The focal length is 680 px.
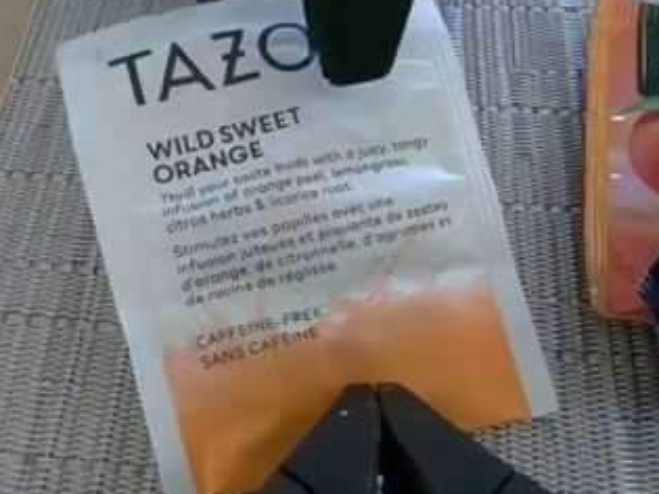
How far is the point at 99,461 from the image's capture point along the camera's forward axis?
11.3cm

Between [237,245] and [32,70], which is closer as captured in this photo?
[237,245]

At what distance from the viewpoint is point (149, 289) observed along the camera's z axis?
4.16 inches

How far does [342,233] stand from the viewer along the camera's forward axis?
0.111m

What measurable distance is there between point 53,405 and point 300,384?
0.156 feet

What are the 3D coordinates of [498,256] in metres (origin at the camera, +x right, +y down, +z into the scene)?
(0.027, 0.002, 0.112)

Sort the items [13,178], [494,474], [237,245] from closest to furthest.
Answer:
1. [494,474]
2. [237,245]
3. [13,178]

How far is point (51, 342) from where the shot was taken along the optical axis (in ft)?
0.404

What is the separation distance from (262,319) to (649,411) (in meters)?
0.071

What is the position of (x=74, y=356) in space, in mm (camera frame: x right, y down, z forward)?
(-47, 20, 122)

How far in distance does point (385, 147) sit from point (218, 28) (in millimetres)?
36

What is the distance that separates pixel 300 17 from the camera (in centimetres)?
12.3

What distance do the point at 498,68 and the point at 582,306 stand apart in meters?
0.061

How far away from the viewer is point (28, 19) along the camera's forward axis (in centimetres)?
15.9

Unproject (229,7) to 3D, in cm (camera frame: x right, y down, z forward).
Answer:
(-1.8, -4.3, 12.3)

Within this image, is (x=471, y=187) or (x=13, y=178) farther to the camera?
(x=13, y=178)

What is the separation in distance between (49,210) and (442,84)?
8.0cm

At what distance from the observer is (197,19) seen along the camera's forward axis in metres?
0.121

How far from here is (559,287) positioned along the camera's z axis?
0.131 meters

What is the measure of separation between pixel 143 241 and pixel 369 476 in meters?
0.057

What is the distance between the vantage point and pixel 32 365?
120 millimetres

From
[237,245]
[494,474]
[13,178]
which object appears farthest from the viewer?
[13,178]
